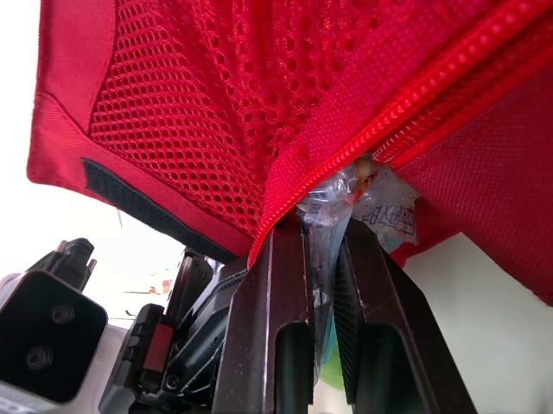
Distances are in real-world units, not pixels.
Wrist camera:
The segment joining pixel (x=315, y=122) and pixel (x=459, y=28) has a length of three centimetres.
From the lens, pixel (x=190, y=53) is about ten centimetres away.
In the depth comparison of pixel (x=459, y=28) and pixel (x=29, y=314), the closer one is pixel (x=459, y=28).
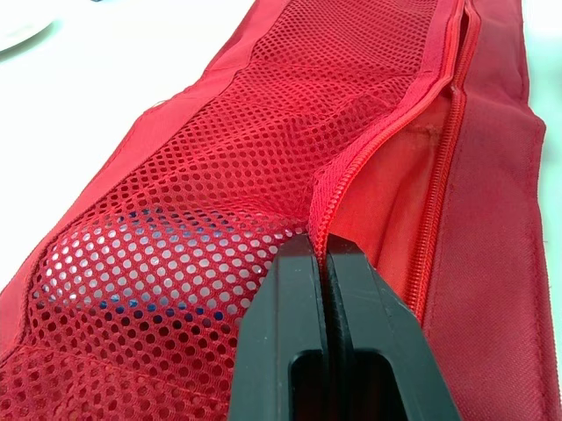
The segment joining pixel (x=167, y=98) and pixel (x=514, y=155) has a length of seventeen centimetres.
From the lens, pixel (x=303, y=254) is about eight centimetres away.
In the depth comparison of pixel (x=486, y=287) and pixel (x=240, y=134), the closer one is pixel (x=486, y=287).
